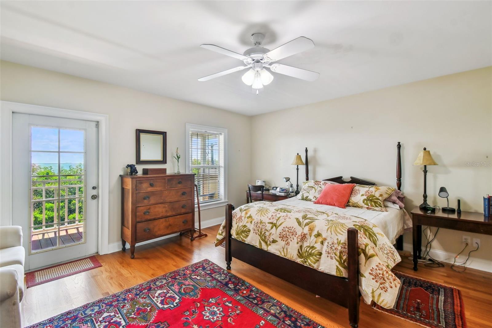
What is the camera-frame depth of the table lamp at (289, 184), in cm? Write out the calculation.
Edges: (285, 177), (293, 192)
Real span across the view ≈ 34.5 cm
Apparent span = sqrt((293 - 285)^2 + (192 - 177)^2) = 17 px
Focal length ≈ 220 px
Depth = focal length * real span / apparent span = 220 * 34.5 / 17 = 446.5 cm
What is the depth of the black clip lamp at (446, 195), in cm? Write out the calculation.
Edges: (440, 187), (451, 212)
Real span across the view ≈ 34.9 cm
Apparent span = sqrt((451 - 440)^2 + (212 - 187)^2) = 27 px
Depth = focal length * real span / apparent span = 220 * 34.9 / 27 = 284.4 cm
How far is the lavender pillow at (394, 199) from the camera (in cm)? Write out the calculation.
Edges: (385, 199), (404, 207)
Real span across the view ≈ 27.5 cm
Apparent span = sqrt((404 - 385)^2 + (207 - 199)^2) = 21 px
Depth = focal length * real span / apparent span = 220 * 27.5 / 21 = 288.1 cm
